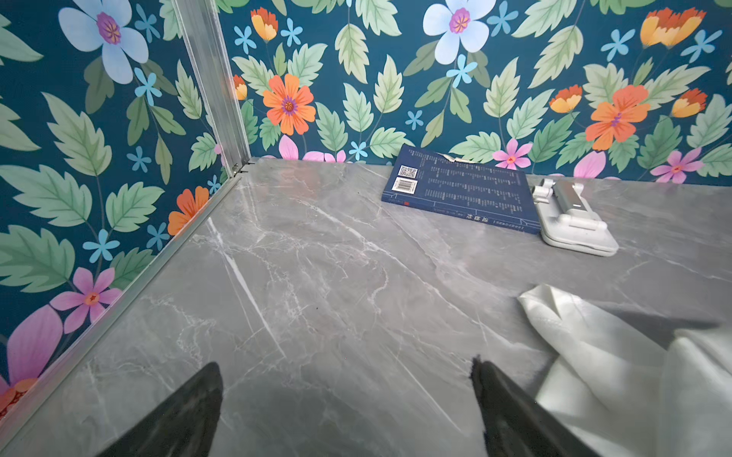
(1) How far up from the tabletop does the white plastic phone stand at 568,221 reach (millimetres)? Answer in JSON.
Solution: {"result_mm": 26}
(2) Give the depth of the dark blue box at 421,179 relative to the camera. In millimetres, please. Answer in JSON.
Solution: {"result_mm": 365}
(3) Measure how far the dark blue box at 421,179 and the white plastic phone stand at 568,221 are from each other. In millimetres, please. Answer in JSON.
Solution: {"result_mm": 173}
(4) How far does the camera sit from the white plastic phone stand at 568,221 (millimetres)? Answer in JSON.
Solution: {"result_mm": 274}
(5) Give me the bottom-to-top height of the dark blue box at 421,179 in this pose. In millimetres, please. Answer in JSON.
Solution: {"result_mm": 16}
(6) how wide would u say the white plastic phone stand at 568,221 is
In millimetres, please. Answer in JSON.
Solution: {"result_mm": 65}
